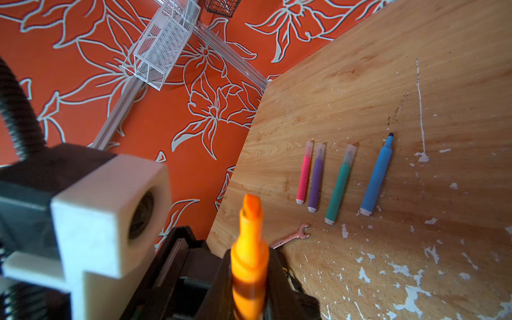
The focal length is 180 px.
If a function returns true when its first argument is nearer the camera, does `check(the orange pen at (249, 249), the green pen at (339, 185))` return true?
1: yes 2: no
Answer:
1
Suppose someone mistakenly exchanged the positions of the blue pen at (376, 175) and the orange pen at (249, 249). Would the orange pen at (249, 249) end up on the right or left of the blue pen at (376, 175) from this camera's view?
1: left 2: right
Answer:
2
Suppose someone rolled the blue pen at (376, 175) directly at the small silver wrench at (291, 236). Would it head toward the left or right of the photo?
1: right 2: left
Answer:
2
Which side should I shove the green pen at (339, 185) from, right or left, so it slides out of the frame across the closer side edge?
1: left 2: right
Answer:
1
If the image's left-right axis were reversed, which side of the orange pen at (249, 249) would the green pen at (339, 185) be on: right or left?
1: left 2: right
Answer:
1
